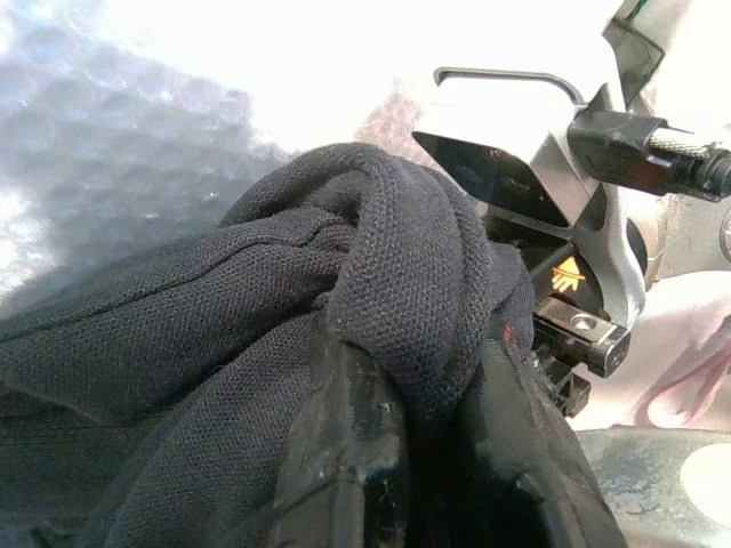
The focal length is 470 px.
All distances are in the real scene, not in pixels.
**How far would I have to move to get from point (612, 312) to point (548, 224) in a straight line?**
~5 cm

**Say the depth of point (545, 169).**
~10 cm

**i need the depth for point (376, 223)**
~7 cm

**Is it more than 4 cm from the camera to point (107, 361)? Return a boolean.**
true

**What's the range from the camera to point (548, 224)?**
~13 cm

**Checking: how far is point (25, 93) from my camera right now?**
~8 cm

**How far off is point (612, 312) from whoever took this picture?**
~15 cm

